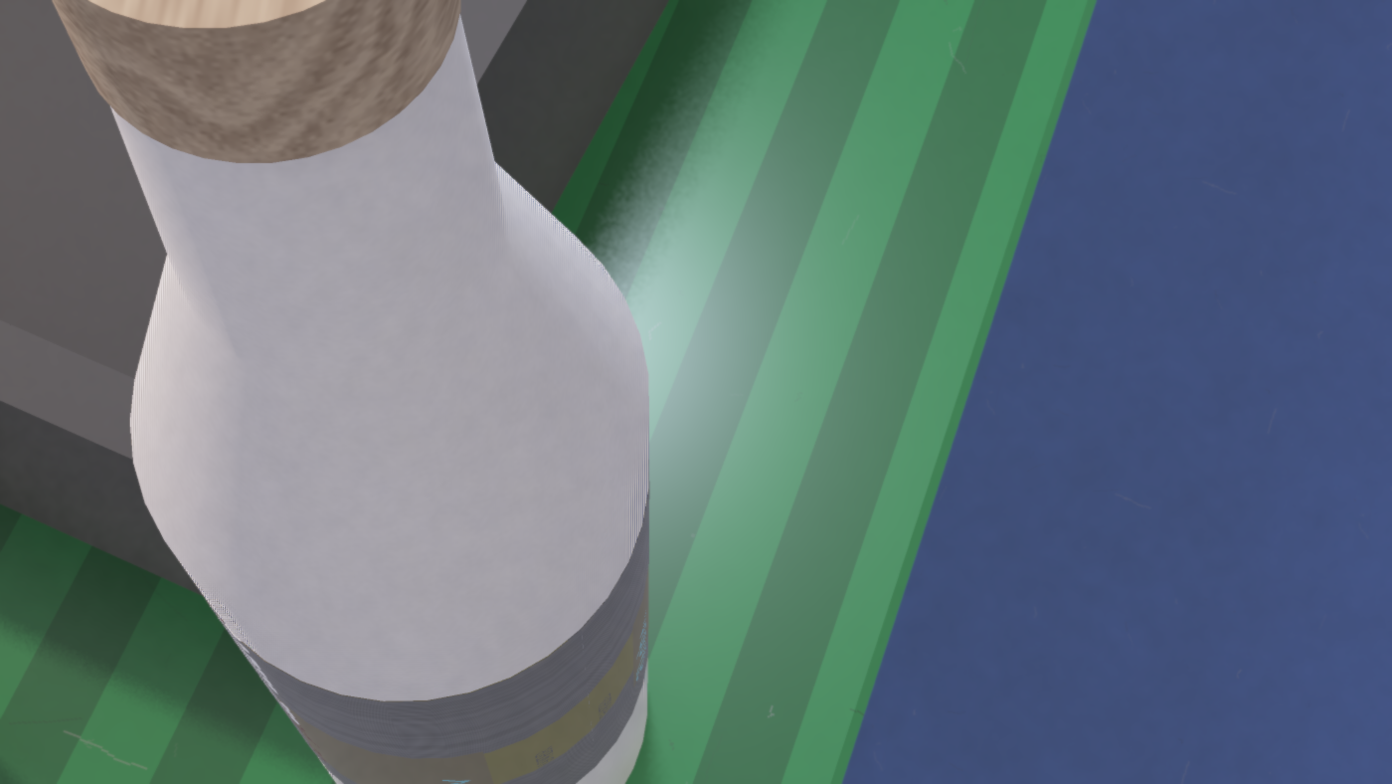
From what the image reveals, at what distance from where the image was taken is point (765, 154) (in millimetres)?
388

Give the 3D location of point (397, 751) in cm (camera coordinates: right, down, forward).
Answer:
(-4.0, 4.8, 24.5)

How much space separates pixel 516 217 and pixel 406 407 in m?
0.022

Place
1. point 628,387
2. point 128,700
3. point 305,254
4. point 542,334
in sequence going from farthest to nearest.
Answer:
1. point 128,700
2. point 628,387
3. point 542,334
4. point 305,254

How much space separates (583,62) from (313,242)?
0.713ft

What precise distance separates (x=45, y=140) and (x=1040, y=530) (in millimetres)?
937

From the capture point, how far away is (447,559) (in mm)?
191

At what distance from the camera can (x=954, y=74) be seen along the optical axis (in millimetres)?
398

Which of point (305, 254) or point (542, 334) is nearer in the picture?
point (305, 254)

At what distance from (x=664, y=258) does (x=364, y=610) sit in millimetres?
192

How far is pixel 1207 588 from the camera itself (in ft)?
3.989

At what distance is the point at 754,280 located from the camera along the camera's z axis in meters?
0.375

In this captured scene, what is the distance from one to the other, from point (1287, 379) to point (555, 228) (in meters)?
1.167

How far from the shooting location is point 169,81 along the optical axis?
0.127m

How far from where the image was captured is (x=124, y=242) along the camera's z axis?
14.64 inches

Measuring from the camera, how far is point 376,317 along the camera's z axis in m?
0.161

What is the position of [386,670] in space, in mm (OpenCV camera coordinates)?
(-35, 32, 208)

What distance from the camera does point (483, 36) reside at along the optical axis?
0.309 metres

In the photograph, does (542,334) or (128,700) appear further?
(128,700)

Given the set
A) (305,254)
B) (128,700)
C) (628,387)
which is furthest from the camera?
(128,700)

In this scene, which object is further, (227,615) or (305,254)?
(227,615)

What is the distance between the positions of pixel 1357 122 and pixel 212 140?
1.361 m

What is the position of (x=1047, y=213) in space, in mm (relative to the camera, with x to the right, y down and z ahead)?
(257, -131, 1332)
